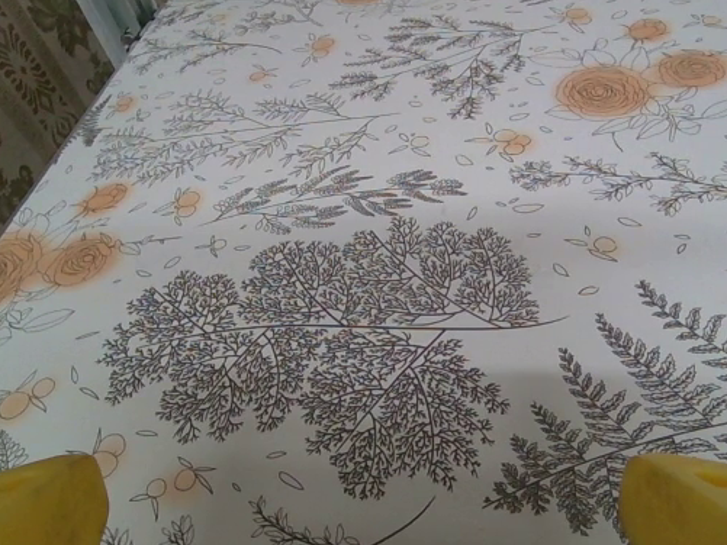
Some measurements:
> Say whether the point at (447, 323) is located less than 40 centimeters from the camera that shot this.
yes
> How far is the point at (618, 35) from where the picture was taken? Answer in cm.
27.8 centimeters
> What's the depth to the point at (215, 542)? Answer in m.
0.158 meters
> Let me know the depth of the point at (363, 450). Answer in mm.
167 millimeters
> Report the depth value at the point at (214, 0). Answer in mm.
395 millimeters
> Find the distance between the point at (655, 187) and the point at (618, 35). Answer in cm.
11.1 centimeters
